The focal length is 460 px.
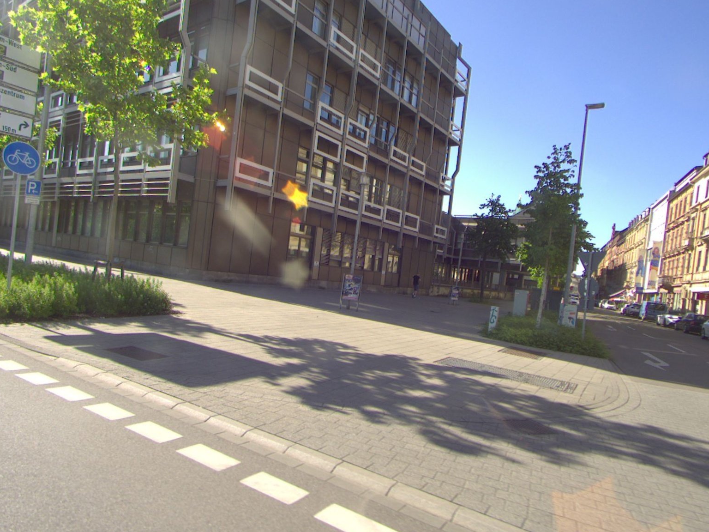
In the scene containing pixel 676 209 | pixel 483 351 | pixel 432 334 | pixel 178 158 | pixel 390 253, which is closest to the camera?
pixel 483 351

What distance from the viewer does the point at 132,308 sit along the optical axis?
9986mm

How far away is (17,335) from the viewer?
7.24 meters

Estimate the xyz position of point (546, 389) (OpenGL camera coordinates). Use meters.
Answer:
(3.16, -1.96, -7.50)

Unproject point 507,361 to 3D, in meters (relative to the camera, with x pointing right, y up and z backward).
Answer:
(3.36, -2.02, -10.00)

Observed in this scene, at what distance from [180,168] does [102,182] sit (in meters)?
6.16

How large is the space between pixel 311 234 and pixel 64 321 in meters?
18.3

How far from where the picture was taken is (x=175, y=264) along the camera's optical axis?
21.2 meters

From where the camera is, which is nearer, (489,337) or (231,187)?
(489,337)

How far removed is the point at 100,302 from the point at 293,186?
16.3 metres

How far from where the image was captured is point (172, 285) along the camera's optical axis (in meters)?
18.0

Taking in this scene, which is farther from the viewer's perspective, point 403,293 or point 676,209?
point 676,209

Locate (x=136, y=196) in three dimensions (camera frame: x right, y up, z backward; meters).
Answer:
(-10.37, 3.19, -21.61)

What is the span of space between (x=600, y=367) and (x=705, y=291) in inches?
1319

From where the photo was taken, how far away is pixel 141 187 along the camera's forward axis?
841 inches

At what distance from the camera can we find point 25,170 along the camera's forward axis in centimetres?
857

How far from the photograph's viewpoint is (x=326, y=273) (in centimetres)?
2762

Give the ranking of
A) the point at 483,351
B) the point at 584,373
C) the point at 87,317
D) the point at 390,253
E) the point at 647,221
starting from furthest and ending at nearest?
the point at 647,221
the point at 390,253
the point at 483,351
the point at 584,373
the point at 87,317

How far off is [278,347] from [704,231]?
47867 millimetres

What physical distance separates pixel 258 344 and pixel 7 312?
180 inches

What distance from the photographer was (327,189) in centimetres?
2577

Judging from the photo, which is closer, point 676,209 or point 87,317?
point 87,317

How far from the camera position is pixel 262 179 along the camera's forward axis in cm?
2308
